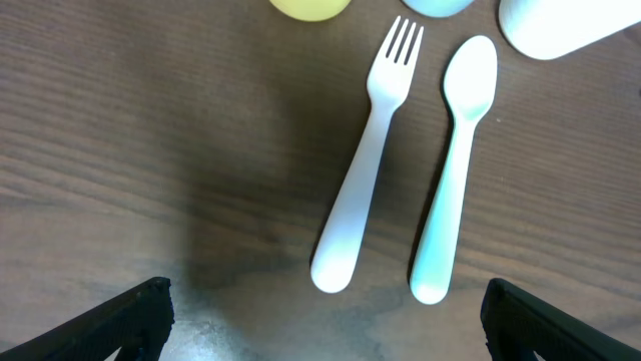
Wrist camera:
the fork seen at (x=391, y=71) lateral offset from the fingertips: 0.04 m to the right.
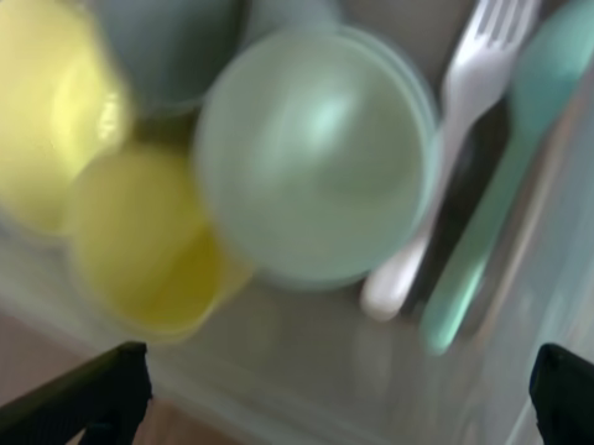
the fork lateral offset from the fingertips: 0.07 m to the right.
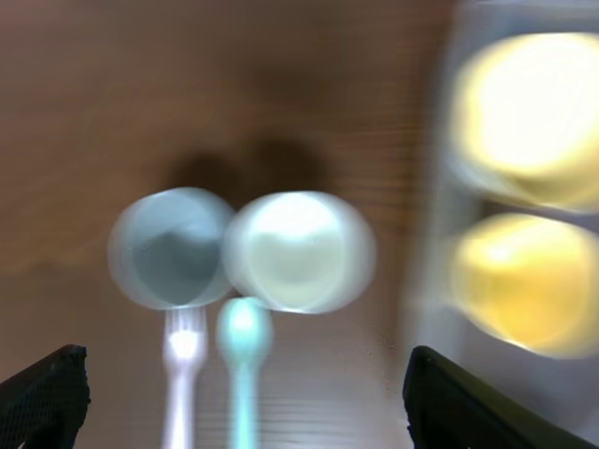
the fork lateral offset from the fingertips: 0.04 m to the left.
